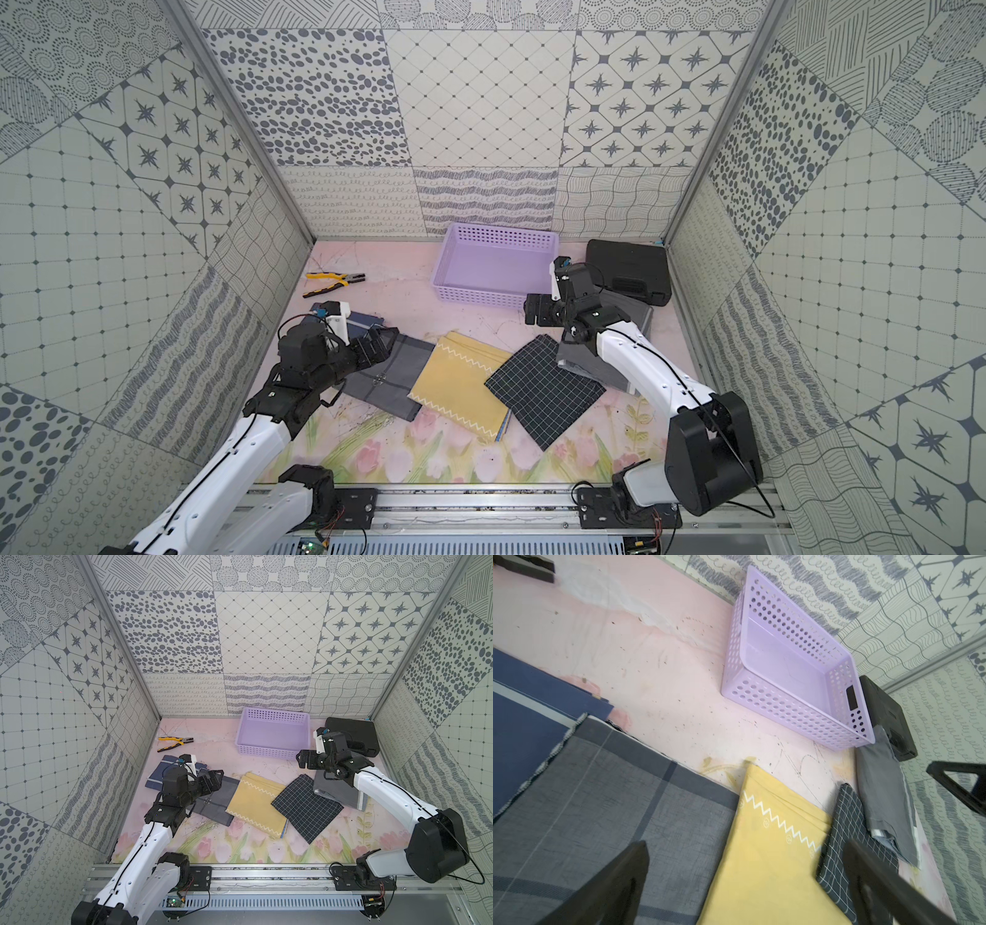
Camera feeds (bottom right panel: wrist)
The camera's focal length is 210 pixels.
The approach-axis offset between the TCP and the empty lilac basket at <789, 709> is 271 mm.
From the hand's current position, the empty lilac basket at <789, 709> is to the right.
